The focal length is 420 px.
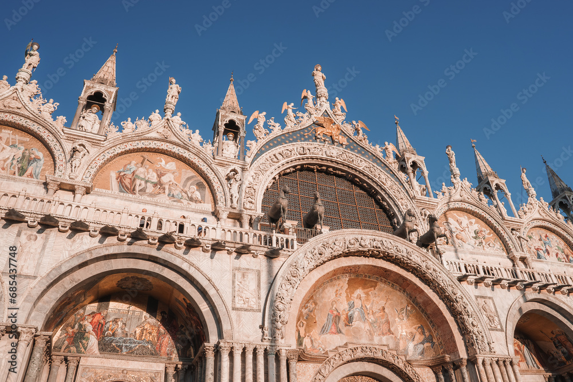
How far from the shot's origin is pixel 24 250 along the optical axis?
10555 mm

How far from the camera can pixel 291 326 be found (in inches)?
475

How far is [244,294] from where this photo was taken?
1189 cm

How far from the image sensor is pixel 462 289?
14305 mm

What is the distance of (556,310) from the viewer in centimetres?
1565

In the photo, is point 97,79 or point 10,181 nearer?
point 10,181

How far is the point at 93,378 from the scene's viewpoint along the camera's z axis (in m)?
11.3

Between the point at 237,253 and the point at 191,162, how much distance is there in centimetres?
494

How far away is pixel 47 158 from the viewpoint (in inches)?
559

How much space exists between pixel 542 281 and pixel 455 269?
12.0ft

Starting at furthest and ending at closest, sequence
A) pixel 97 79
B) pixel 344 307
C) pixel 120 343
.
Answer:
pixel 97 79, pixel 344 307, pixel 120 343

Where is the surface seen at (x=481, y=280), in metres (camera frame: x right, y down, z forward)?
(6.93, 3.18, 14.95)

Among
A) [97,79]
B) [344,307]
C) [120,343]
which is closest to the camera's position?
[120,343]

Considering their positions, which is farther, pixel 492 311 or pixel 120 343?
pixel 492 311

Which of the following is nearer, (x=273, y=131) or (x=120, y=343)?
(x=120, y=343)

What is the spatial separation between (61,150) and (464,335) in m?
14.9

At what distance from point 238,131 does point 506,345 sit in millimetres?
12753

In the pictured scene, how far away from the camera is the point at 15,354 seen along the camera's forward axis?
9.33m

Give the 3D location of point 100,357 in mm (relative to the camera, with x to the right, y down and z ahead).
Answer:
(-5123, 4587, 11602)

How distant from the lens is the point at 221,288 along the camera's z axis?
1171 cm

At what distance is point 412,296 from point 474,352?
2.53 m

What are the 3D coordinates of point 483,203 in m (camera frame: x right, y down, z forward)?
(9.45, 0.62, 20.22)

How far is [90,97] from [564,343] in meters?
20.6
